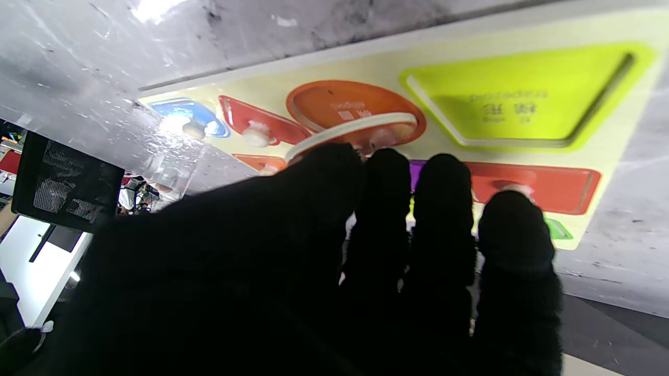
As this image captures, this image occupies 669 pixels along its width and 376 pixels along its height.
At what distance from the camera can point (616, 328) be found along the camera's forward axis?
1.112 ft

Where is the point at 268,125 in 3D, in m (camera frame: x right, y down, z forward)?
(-0.035, -0.030, 0.146)

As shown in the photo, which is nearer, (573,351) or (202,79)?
(202,79)

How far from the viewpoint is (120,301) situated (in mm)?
50

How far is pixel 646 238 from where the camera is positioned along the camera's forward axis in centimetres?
14.7

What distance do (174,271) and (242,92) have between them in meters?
0.09

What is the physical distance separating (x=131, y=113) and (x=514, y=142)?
0.835ft

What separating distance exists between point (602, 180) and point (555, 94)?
0.05 metres

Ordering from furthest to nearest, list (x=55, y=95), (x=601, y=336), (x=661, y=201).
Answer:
(x=601, y=336)
(x=55, y=95)
(x=661, y=201)

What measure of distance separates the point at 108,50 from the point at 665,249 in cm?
30.9

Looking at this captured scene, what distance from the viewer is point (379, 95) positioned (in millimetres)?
97

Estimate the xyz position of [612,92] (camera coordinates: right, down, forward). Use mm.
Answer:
(68, -22, 69)

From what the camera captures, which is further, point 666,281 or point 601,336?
point 601,336

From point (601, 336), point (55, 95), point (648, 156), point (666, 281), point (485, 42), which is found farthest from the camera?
point (601, 336)

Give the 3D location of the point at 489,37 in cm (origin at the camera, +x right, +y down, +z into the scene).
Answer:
(3.5, -3.4, 6.6)

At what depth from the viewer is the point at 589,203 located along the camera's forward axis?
0.12 meters

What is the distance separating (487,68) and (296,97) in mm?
69

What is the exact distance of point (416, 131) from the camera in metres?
0.11

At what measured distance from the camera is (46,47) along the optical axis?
15.6 centimetres

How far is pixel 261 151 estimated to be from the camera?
0.623 feet

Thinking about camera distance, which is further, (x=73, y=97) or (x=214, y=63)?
(x=73, y=97)

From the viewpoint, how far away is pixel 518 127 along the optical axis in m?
0.09

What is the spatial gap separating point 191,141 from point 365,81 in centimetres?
19.3
